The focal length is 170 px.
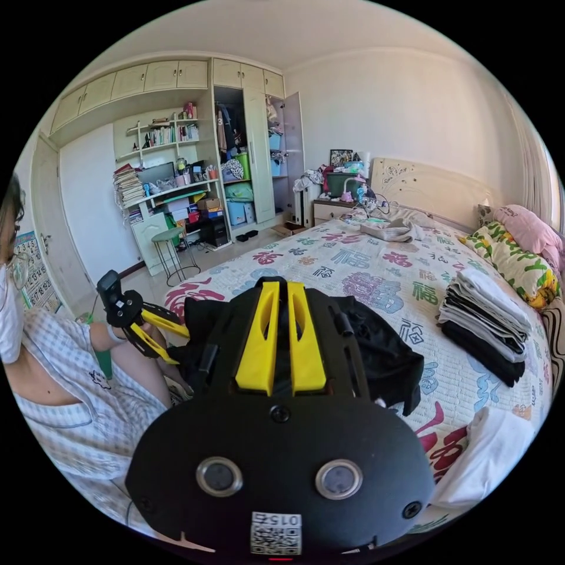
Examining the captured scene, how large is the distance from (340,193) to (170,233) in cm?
186.0

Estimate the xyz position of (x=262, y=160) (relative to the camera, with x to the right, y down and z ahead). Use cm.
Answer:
(-26.6, -176.0, 195.5)

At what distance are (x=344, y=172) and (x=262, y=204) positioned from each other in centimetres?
124.1

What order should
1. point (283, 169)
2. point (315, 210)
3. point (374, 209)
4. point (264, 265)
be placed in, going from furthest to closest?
point (283, 169) > point (315, 210) > point (374, 209) > point (264, 265)

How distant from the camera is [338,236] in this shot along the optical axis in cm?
84.2

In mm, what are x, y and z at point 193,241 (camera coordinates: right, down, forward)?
(-1338, -665, 2256)

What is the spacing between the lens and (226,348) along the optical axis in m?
0.070

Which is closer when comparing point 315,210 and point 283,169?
point 315,210

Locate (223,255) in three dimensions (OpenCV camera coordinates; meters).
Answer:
(-0.700, -0.359, 1.903)

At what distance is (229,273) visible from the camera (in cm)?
57.3

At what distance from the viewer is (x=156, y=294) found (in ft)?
4.497

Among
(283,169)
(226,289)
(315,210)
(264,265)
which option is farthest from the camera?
(283,169)

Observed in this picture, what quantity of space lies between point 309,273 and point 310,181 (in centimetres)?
174.9

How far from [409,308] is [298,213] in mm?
2040

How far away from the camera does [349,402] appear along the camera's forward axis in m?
0.046

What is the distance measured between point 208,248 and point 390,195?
7.912 feet

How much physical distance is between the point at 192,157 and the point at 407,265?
2.733m

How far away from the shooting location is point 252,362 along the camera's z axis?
0.066 meters

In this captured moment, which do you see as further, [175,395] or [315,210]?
[315,210]

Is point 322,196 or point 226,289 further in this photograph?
point 322,196

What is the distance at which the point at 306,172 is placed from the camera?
1.788 metres

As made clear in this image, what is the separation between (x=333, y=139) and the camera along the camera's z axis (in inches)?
66.23

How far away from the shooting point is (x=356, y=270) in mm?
526
